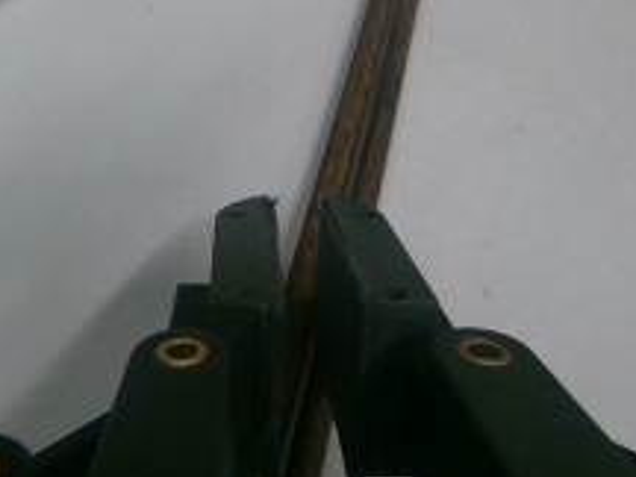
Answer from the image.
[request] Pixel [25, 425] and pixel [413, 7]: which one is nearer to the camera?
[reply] pixel [25, 425]
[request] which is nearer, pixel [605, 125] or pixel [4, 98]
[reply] pixel [4, 98]
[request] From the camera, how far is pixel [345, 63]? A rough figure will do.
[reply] 146 mm
